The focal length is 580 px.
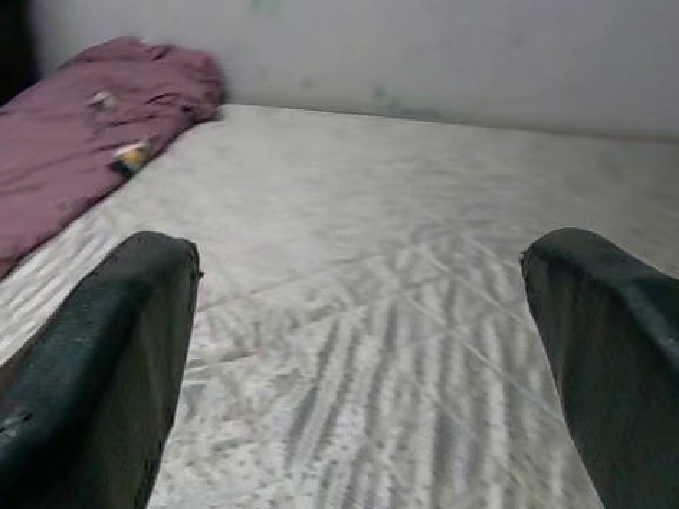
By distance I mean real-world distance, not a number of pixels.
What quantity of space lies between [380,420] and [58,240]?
1.980 feet

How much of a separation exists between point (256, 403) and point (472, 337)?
0.28m

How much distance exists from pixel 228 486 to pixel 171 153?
0.82m

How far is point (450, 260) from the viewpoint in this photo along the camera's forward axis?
88.7cm

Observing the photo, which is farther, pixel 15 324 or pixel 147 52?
pixel 147 52

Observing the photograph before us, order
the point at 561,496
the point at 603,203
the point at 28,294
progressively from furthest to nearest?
the point at 603,203 > the point at 28,294 > the point at 561,496

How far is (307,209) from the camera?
39.86 inches

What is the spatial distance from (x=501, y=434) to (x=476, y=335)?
15.3 cm

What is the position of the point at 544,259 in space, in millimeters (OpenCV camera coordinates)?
(35, 1, 102)

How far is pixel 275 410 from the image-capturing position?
25.14 inches

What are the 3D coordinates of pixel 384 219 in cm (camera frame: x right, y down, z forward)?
(7.6, -6.0, 98.8)

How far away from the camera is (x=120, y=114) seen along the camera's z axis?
4.180ft

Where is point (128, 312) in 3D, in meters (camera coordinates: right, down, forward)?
(-0.025, 0.007, 0.070)

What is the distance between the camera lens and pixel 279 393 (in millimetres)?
659

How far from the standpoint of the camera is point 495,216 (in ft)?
3.30

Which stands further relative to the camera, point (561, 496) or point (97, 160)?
point (97, 160)

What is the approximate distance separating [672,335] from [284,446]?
0.57m

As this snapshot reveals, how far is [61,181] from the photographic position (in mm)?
1040

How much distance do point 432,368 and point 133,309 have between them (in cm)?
65.1

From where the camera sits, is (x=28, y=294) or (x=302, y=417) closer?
(x=302, y=417)

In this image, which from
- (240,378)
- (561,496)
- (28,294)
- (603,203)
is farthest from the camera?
(603,203)

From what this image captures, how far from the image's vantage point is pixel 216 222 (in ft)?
3.18

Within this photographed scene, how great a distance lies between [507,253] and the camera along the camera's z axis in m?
0.91
